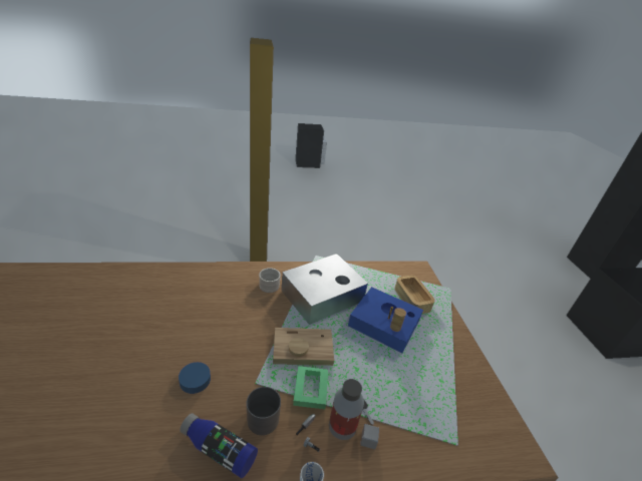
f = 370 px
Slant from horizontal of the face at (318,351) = 0°
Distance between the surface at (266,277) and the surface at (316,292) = 0.159 metres
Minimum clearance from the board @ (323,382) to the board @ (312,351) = 0.013 metres
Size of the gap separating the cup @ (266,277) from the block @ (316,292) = 0.009 metres
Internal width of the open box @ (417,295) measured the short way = 0.041 metres
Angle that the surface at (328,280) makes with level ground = 0°
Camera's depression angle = 34°
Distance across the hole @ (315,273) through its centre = 0.031 metres
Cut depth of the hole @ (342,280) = 0.020 metres
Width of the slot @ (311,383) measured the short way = 0.028 metres
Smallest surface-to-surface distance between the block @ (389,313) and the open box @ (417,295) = 0.012 metres
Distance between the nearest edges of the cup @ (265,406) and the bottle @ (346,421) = 0.083 metres
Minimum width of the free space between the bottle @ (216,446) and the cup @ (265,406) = 0.026 metres
